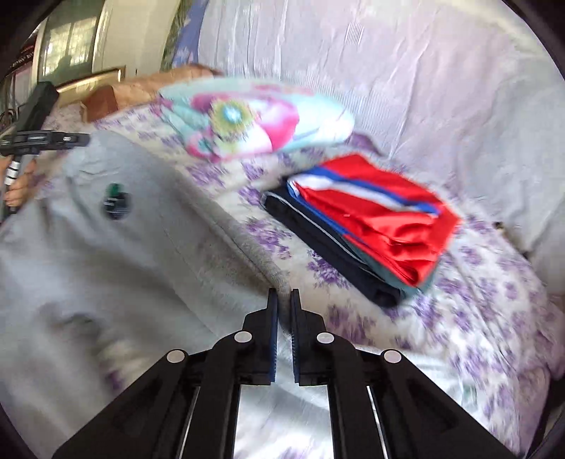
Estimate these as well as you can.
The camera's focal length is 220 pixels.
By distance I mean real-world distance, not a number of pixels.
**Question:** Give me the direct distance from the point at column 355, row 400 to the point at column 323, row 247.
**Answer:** My estimate is 25.6 cm.

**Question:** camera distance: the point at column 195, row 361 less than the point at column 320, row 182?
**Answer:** yes

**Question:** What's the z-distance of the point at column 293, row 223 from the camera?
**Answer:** I'd estimate 31.2 cm.

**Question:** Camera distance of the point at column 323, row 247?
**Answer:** I'd say 29.5 cm.

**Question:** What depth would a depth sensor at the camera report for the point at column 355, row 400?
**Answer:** Around 4.4 cm.

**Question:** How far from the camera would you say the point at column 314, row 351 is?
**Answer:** The depth is 7.3 cm.

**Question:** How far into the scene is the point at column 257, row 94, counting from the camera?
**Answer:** The camera is 39.0 cm from the point at column 257, row 94.

